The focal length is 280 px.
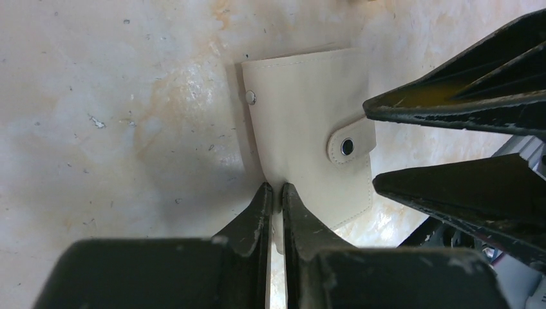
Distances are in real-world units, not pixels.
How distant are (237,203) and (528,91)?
131 millimetres

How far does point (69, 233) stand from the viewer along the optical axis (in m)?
0.105

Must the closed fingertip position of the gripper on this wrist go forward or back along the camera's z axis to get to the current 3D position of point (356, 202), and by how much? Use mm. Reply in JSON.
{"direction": "forward", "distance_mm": 26}

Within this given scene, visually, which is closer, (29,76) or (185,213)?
(29,76)

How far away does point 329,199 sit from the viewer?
162 mm

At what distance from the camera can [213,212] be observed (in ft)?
0.454

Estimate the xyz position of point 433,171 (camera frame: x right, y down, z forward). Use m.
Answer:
(0.087, 0.010, 0.155)

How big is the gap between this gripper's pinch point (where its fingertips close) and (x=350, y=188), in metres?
0.049

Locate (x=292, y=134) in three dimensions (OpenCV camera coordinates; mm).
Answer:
(7, -10, 139)

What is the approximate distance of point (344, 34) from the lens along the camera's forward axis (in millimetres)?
172

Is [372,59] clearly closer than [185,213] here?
No

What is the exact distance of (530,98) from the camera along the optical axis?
0.292 ft

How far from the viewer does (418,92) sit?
0.408ft

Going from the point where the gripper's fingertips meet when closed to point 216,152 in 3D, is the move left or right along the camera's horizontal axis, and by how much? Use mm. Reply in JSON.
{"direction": "left", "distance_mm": 30}

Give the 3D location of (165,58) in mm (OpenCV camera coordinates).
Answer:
(-47, -40, 115)

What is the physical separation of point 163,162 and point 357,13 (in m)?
0.148

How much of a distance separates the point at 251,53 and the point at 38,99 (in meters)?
0.087

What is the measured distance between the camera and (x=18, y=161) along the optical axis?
94 mm

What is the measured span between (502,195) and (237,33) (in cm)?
14.8

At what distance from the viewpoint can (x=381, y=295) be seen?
3.0 cm

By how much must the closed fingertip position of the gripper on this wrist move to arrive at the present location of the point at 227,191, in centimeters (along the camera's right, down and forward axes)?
(-2.5, -0.1, -0.8)

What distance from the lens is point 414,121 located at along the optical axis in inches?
4.70

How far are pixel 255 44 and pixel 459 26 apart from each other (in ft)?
0.722

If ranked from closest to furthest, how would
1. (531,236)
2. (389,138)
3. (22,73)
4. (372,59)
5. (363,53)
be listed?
(22,73) < (531,236) < (363,53) < (372,59) < (389,138)

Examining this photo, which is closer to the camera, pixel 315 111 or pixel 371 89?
pixel 315 111

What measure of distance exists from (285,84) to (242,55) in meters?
0.026

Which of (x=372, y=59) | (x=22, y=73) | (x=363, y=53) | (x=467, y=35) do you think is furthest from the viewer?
(x=467, y=35)
